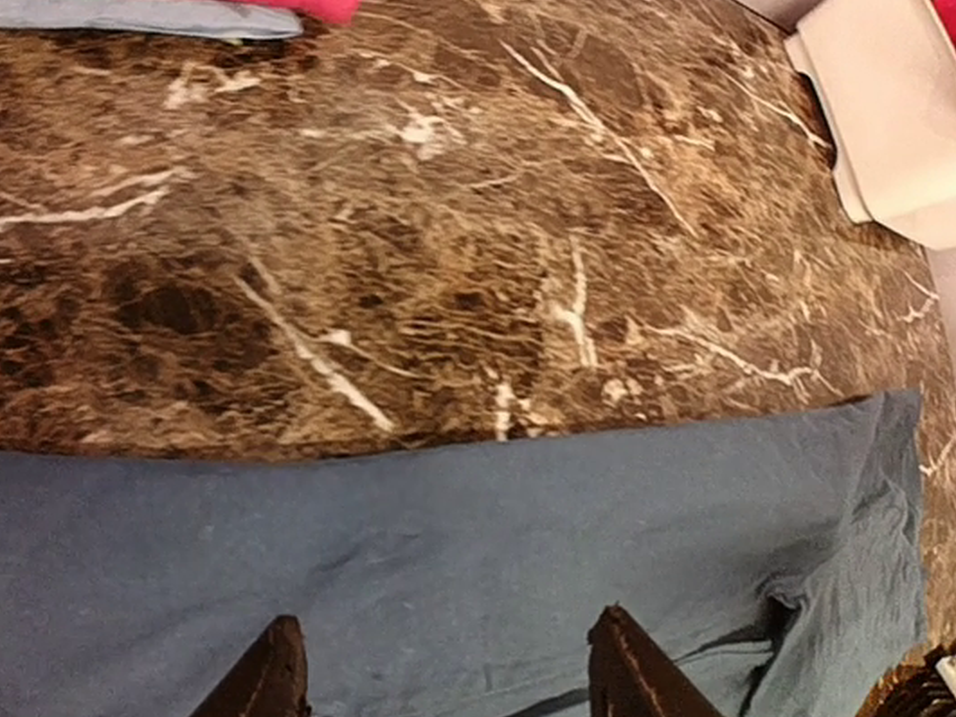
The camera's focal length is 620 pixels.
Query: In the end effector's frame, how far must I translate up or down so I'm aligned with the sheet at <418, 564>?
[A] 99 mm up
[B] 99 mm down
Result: B
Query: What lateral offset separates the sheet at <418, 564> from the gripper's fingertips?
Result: 10 mm to the left
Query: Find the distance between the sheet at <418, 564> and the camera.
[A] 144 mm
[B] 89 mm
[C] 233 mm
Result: C
